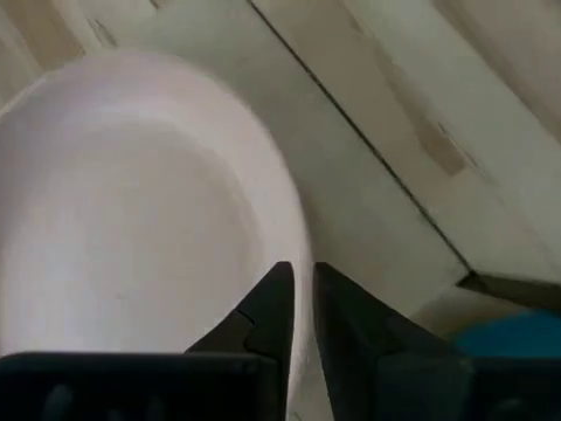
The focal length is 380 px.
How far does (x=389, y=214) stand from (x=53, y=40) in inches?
9.56

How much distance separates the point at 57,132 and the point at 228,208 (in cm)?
8.3

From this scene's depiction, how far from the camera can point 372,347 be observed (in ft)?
0.202

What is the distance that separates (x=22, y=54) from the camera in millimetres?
250

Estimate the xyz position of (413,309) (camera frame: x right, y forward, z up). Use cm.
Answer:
(6.8, 19.5, -5.1)

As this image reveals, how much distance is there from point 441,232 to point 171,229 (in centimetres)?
13.6

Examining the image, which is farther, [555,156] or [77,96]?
[555,156]

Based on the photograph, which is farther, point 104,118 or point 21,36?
point 21,36

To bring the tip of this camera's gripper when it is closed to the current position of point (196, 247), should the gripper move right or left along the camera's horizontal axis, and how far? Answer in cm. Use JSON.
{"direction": "left", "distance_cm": 4.5}

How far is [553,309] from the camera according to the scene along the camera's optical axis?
189 mm

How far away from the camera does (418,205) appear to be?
20.1cm

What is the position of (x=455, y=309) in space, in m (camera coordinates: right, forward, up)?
(0.089, 0.193, -0.050)

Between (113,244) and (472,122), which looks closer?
(113,244)

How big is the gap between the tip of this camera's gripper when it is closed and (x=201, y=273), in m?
0.074

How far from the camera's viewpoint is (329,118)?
0.695 feet

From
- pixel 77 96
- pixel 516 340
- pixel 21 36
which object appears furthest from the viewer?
pixel 21 36

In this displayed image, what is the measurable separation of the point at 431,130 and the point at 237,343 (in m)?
0.179

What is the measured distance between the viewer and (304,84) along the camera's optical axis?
21.6 centimetres

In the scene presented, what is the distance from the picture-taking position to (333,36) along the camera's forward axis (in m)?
0.217

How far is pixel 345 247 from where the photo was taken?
203 mm

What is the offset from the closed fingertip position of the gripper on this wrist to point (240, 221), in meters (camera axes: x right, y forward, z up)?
(-0.026, 0.057, 0.015)

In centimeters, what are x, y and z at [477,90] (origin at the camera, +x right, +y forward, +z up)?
(10.6, 20.5, 6.4)

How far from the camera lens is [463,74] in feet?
0.687

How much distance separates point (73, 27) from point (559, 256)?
0.318 meters

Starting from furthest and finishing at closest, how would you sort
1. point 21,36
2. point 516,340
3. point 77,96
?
point 21,36 > point 516,340 > point 77,96

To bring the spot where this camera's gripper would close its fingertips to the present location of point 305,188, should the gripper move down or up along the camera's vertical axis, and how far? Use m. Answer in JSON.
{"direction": "up", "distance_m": 0.032}

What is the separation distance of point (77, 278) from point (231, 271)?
0.242 feet
